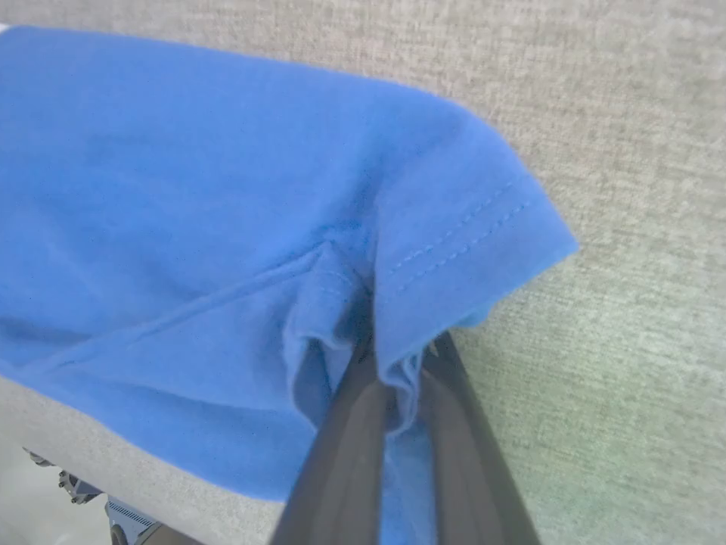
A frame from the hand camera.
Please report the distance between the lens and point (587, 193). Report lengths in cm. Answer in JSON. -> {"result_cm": 7.6}
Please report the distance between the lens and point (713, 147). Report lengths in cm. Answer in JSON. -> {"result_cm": 6.7}
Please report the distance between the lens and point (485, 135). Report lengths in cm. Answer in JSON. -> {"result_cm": 7.8}
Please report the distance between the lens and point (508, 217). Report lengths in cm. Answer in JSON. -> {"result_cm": 7.3}
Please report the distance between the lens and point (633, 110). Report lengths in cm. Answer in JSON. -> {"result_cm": 7.0}
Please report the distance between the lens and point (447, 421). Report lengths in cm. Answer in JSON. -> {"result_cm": 6.7}
